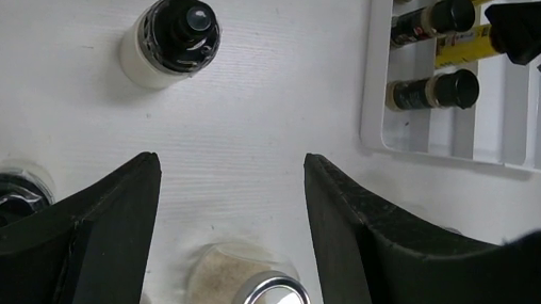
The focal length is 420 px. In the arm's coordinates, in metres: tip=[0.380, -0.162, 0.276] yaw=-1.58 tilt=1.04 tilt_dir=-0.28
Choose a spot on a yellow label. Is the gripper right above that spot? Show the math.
Yellow label: at (469, 46)
Spot straight below the gripper: (122, 157)
Offset right in the picture ≈ 0.374 m
Offset up in the picture ≈ 0.126 m
Picture right, in the arm's axes = (cos(yaw), sin(yaw)) = (cos(-1.58), sin(-1.58)) = (-0.009, -1.000)
Picture up, in the arm's axes = (-sin(yaw), cos(yaw)) = (1.000, -0.009)
Move = offset right * picture right + offset up * picture up = 0.374 * (-0.009, -1.000) + 0.126 * (1.000, -0.009) = (0.123, -0.375) m
New position = tip + move = (0.380, -0.162) + (0.123, -0.375) = (0.503, -0.537) m
Distance to move = sqrt(0.123^2 + (-0.375)^2) = 0.395 m
Lined up (within 0.02 m)? 0.395 >= 0.02, so no
